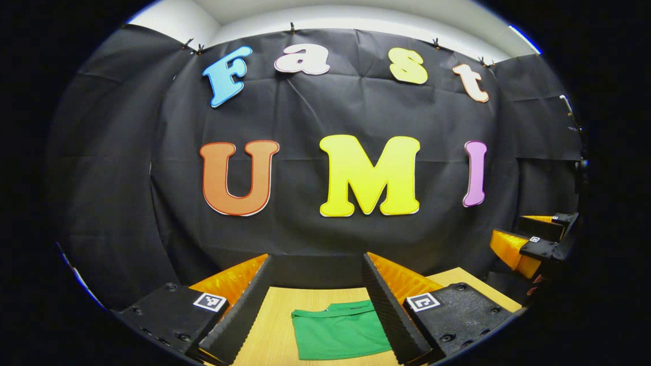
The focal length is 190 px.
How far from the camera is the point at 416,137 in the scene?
0.566 metres

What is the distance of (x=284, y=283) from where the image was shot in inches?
23.26

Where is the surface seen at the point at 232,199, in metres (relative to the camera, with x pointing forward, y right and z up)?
(0.588, -0.330, -0.067)

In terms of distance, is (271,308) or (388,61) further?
(388,61)

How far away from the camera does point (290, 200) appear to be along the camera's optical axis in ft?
1.916

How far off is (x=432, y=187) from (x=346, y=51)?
0.709 meters

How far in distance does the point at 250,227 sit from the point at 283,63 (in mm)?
742

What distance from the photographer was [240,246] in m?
0.583

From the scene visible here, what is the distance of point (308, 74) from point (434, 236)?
2.757 ft

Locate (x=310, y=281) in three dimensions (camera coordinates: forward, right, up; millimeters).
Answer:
(590, -55, -417)

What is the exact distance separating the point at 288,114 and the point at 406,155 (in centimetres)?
43.4

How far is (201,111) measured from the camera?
1.945 feet

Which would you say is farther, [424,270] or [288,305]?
[424,270]

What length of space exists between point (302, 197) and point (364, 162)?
0.234 metres

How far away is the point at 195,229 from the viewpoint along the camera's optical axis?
1.846 ft

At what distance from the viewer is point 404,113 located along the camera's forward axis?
0.575 meters

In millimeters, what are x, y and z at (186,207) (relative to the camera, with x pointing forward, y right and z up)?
(548, -530, -107)

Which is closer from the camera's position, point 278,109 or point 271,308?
point 271,308

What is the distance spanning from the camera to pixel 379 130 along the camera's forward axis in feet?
1.882

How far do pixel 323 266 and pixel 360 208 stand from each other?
0.869 feet

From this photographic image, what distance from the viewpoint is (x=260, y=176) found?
0.591 meters
